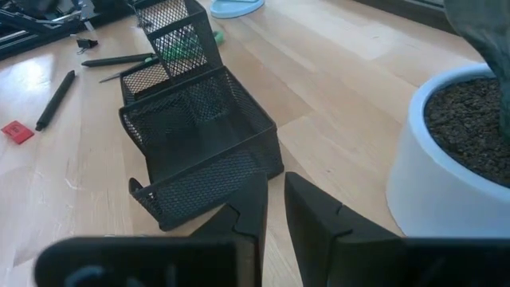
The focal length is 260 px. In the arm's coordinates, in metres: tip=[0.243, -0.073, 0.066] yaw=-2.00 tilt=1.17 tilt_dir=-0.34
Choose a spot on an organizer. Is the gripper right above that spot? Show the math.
Organizer: at (178, 31)
Where the gripper would land: (297, 262)
Offset right in the picture ≈ -0.082 m
Offset up in the picture ≈ 0.185 m
Picture right, in the arm's axes = (cos(yaw), sin(yaw)) = (cos(-2.00), sin(-2.00)) = (-0.416, -0.909)
Picture up, in the arm's axes = (-sin(yaw), cos(yaw)) = (0.909, -0.416)
Move = offset right × picture right + offset up × picture up = -0.082 × (-0.416, -0.909) + 0.185 × (0.909, -0.416) = (0.202, -0.002) m
Goal = tip + move = (0.243, -0.073) + (0.202, -0.002) = (0.445, -0.075) m
Length of the move = √(0.202² + (-0.002)²) = 0.202 m
Lined up (within 0.02 m)? 0.202 ≥ 0.02, so no
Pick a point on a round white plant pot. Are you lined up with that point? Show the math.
Round white plant pot: at (447, 203)
Where the gripper would land: (297, 262)
Offset right in the picture ≈ 0.075 m
Offset up in the picture ≈ 0.002 m
Picture right, in the arm's axes = (cos(yaw), sin(yaw)) = (cos(-2.00), sin(-2.00)) = (-0.416, -0.909)
Picture up, in the arm's axes = (-sin(yaw), cos(yaw)) = (0.909, -0.416)
Move = offset right × picture right + offset up × picture up = 0.075 × (-0.416, -0.909) + 0.002 × (0.909, -0.416) = (-0.029, -0.069) m
Goal = tip + move = (0.243, -0.073) + (-0.029, -0.069) = (0.214, -0.142) m
Length of the move = √((-0.029)² + (-0.069)²) = 0.075 m
Lined up (within 0.02 m)? 0.075 ≥ 0.02, so no
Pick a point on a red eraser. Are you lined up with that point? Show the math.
Red eraser: at (14, 130)
Where the gripper would land: (297, 262)
Offset right in the picture ≈ -0.336 m
Offset up in the picture ≈ 0.181 m
Picture right, in the arm's axes = (cos(yaw), sin(yaw)) = (cos(-2.00), sin(-2.00)) = (-0.416, -0.909)
Picture up, in the arm's axes = (-sin(yaw), cos(yaw)) = (0.909, -0.416)
Move = offset right × picture right + offset up × picture up = -0.336 × (-0.416, -0.909) + 0.181 × (0.909, -0.416) = (0.304, 0.230) m
Goal = tip + move = (0.243, -0.073) + (0.304, 0.230) = (0.547, 0.157) m
Length of the move = √(0.304² + 0.230²) = 0.381 m
Lined up (within 0.02 m)? 0.381 ≥ 0.02, so no
